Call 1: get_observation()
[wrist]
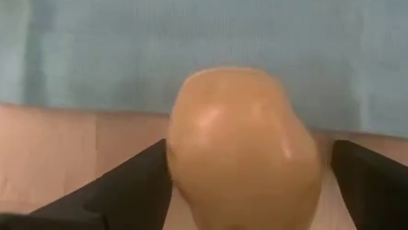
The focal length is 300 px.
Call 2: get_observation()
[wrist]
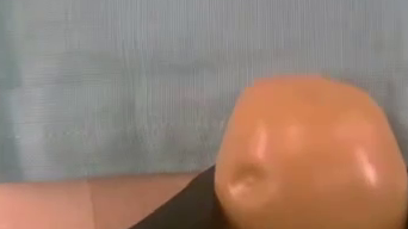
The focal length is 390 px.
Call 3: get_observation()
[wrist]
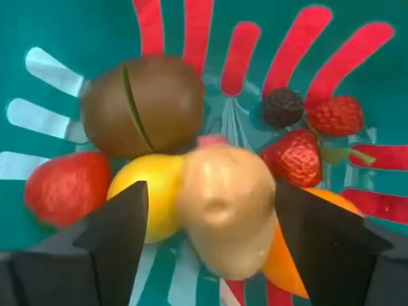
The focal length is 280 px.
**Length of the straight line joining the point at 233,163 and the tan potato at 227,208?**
About 1.8 cm.

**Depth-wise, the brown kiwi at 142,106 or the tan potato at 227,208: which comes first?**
The tan potato.

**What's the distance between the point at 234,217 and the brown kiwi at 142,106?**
About 6.4 cm.

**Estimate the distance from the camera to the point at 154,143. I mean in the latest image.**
About 13.1 cm.

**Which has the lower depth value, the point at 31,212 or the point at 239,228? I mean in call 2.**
The point at 239,228.

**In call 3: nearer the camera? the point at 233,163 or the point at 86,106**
The point at 233,163.

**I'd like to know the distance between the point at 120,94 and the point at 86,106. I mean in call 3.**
About 2.3 cm.

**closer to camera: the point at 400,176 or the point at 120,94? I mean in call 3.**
The point at 120,94.

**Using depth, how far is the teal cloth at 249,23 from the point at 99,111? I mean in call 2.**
About 4.9 cm.

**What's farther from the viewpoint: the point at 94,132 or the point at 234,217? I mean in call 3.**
The point at 94,132.

